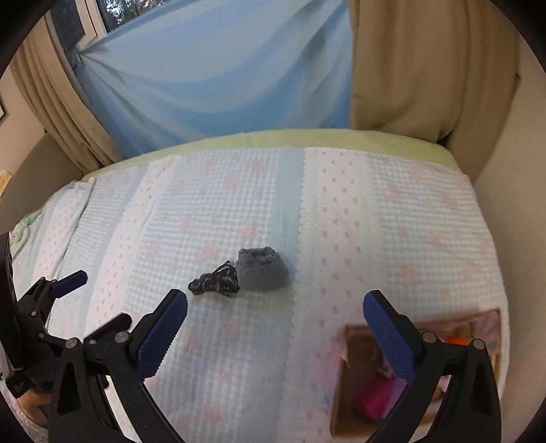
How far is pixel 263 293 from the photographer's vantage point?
394 millimetres

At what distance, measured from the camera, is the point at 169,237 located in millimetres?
497

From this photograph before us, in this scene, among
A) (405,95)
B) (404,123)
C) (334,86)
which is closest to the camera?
(405,95)

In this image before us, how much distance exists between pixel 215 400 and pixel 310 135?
0.72 metres

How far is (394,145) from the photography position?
51.5 cm

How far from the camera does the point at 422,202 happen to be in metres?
0.41

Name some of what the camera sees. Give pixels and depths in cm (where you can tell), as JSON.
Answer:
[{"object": "wall", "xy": [512, 191]}, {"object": "grey sock", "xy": [262, 269], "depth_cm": 33.3}, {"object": "dark cloth", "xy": [215, 281], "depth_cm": 39.3}]

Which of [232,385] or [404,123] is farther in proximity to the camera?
[404,123]

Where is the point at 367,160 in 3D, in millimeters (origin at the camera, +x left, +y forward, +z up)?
(-250, 496, 192)

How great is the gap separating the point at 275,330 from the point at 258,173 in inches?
15.10

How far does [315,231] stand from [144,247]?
1.471 feet

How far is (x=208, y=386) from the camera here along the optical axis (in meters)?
0.31

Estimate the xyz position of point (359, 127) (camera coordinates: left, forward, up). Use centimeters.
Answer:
(-29.6, 61.8, 36.2)

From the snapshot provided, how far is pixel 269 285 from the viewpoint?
0.36 meters

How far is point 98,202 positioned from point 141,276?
526 millimetres

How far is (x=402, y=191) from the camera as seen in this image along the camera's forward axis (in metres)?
0.44

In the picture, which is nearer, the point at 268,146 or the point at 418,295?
the point at 418,295

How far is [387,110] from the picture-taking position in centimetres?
51.9
